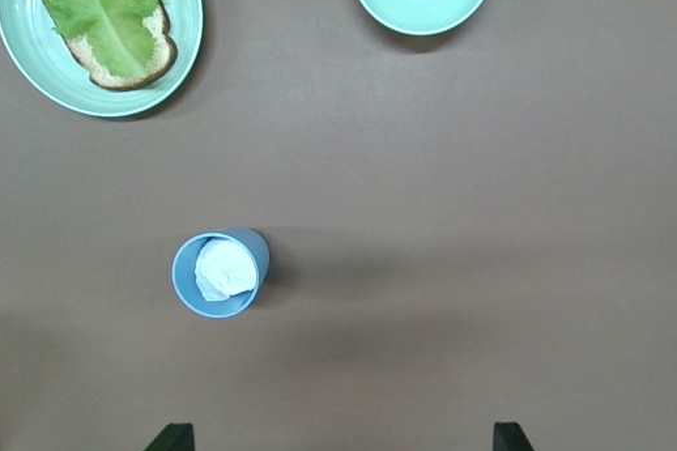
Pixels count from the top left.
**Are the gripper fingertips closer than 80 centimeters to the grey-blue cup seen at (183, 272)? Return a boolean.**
true

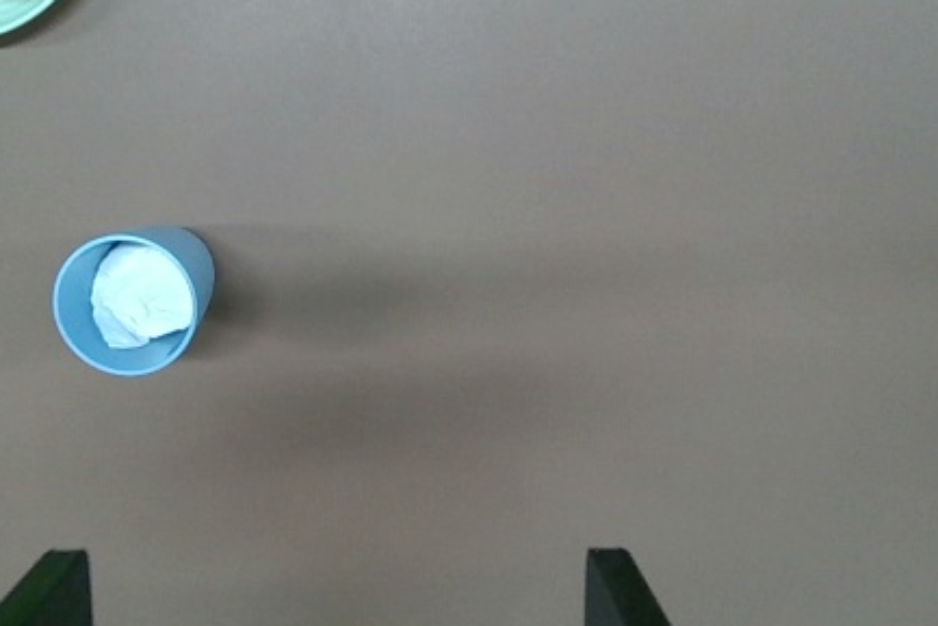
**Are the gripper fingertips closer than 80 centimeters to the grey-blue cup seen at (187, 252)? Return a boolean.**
true

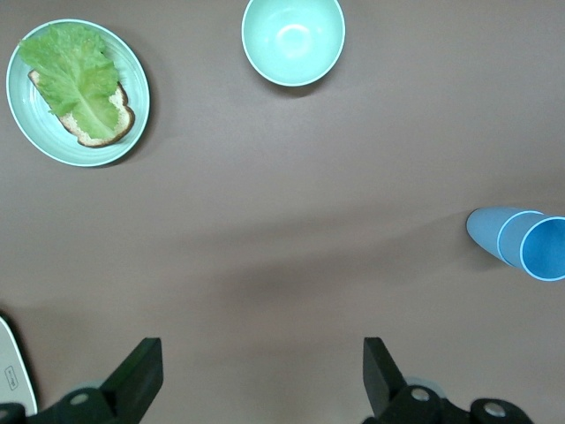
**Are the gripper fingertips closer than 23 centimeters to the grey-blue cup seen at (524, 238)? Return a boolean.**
false

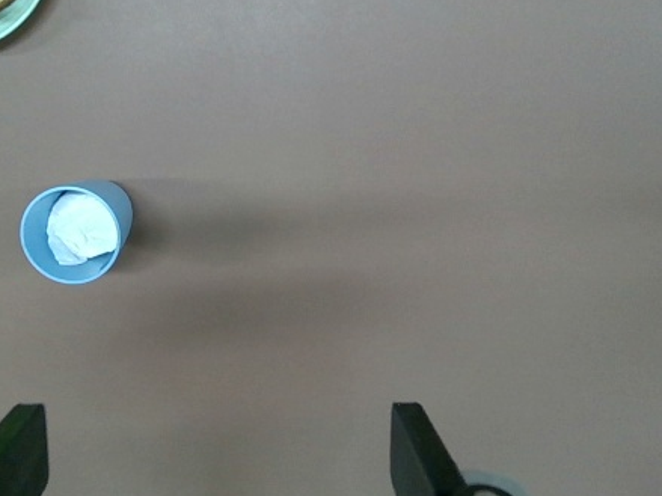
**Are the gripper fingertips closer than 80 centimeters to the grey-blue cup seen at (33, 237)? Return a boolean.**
true

